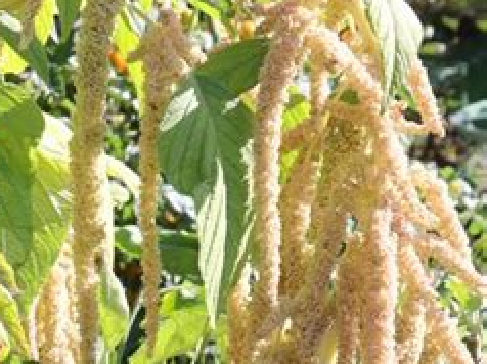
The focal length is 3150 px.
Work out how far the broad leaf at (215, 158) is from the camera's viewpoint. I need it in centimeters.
Looks like 153.6cm.

